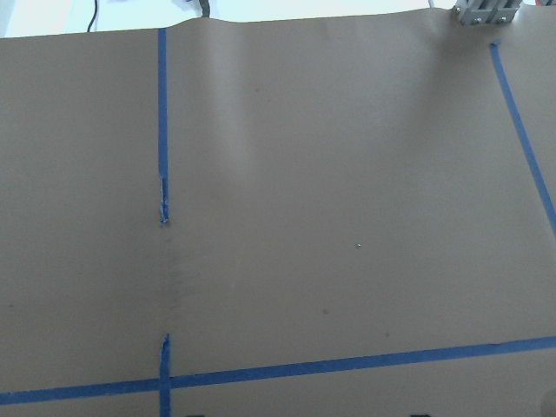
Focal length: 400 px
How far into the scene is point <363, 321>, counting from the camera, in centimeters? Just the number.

37.9

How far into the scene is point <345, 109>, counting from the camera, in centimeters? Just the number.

46.0

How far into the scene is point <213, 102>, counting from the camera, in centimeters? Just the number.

46.2

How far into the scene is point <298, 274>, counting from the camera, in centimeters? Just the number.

39.4

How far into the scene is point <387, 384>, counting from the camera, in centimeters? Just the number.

36.0

